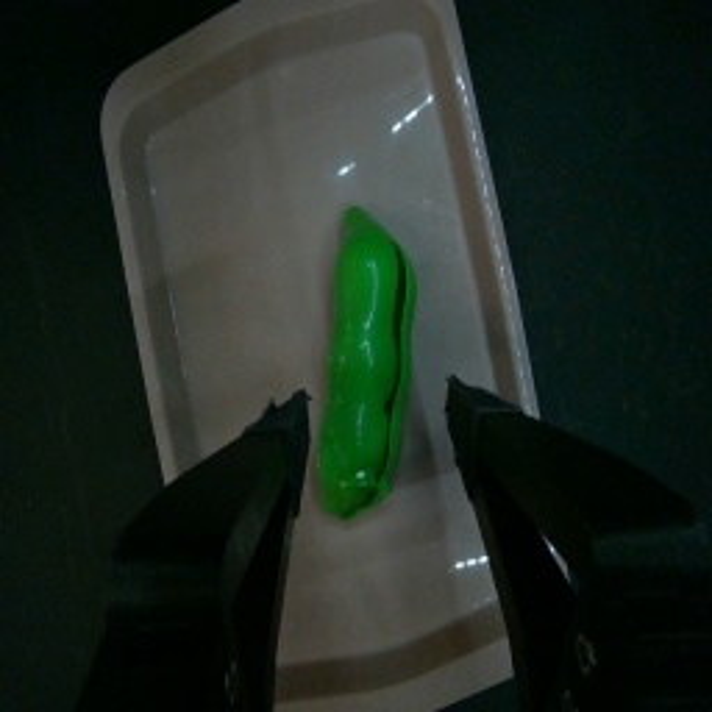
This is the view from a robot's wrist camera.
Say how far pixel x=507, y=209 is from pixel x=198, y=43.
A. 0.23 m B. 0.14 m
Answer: B
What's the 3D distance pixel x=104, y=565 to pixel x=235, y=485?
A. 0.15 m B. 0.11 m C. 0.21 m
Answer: A
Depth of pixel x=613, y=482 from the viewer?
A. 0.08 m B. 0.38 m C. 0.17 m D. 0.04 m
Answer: A
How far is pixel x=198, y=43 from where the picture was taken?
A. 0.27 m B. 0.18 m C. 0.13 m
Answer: B
